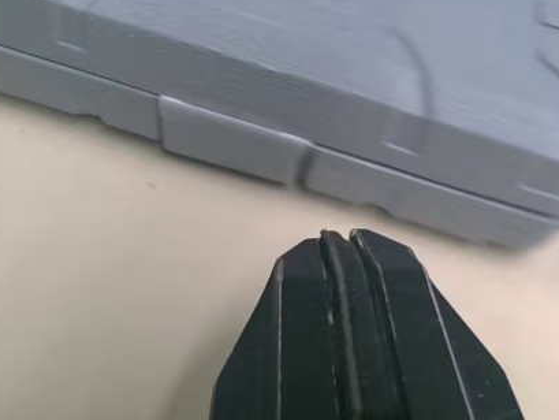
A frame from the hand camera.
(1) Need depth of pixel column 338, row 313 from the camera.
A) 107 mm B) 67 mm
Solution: B) 67 mm
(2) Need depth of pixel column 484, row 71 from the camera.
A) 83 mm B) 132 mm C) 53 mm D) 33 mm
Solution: B) 132 mm
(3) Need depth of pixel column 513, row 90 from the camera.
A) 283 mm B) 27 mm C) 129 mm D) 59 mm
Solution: C) 129 mm
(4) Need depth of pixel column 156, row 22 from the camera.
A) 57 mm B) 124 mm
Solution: B) 124 mm
